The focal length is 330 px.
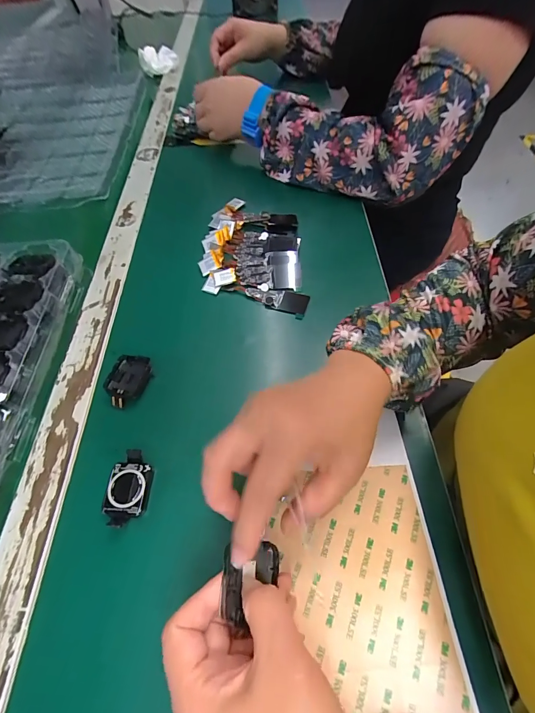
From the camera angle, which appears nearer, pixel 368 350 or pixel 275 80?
pixel 368 350

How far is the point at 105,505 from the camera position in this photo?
0.823ft

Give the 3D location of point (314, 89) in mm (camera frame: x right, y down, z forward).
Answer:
(101, -578, 713)

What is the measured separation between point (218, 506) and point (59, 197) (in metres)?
0.506

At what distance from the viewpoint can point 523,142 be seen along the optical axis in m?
1.662

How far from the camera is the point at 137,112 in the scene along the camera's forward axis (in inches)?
24.28

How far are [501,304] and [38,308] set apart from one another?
0.427m

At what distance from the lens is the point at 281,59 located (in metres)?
0.681

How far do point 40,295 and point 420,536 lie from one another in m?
0.411

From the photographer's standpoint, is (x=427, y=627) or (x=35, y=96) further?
(x=35, y=96)

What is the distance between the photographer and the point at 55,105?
27.37 inches

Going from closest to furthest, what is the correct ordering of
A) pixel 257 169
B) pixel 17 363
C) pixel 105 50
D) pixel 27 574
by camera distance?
pixel 27 574
pixel 17 363
pixel 257 169
pixel 105 50

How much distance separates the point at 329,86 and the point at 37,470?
0.859 meters

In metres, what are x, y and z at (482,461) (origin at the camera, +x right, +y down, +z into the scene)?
(0.135, 0.066, 0.207)

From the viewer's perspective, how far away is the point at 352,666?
0.206 m

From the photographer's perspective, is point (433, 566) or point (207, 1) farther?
point (207, 1)

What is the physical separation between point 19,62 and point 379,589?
1.302m

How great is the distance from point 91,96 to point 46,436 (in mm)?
772

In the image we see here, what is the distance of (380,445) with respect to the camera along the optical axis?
27.5 centimetres

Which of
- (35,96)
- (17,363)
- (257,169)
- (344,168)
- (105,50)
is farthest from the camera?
(105,50)

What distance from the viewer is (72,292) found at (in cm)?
37.3

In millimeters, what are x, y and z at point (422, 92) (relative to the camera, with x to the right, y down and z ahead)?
(168, -286, 358)

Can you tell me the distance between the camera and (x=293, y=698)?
5.47 inches
